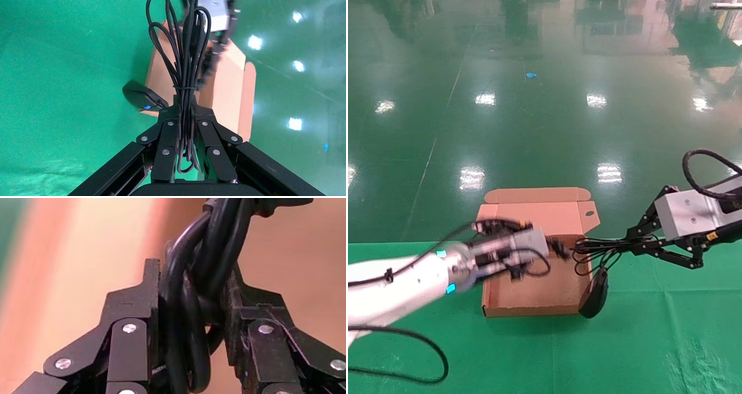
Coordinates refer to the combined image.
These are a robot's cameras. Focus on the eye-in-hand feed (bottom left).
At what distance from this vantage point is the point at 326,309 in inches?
10.27

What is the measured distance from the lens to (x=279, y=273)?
281 millimetres

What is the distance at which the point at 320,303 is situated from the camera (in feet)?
0.87

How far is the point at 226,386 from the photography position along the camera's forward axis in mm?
292

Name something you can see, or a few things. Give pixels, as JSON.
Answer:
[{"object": "coiled black power cord", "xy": [209, 262]}]

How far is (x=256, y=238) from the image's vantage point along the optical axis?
29.4 centimetres
